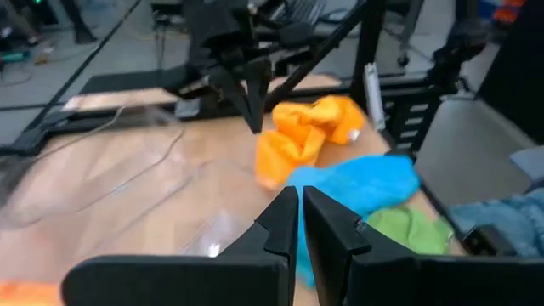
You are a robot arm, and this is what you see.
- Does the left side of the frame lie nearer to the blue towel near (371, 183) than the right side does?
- no
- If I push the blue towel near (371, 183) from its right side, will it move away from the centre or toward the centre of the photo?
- toward the centre
